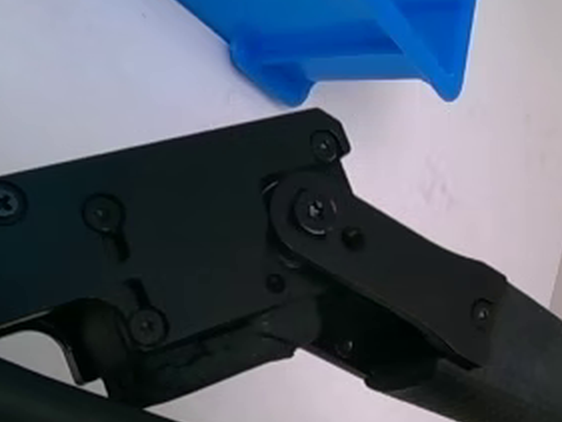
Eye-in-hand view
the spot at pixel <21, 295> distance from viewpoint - 7.3 centimeters
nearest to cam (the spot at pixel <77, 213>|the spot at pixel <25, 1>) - the spot at pixel <77, 213>
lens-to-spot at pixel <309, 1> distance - 24.7 centimeters
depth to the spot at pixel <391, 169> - 37.8 centimeters
